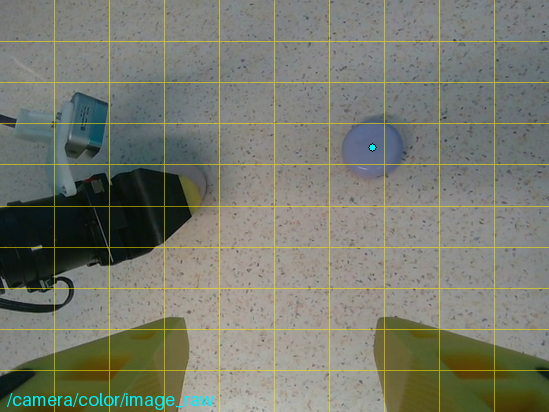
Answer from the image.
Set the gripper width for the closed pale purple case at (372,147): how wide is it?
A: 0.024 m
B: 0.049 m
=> B
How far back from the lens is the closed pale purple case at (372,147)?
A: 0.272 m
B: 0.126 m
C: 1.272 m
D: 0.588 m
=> A
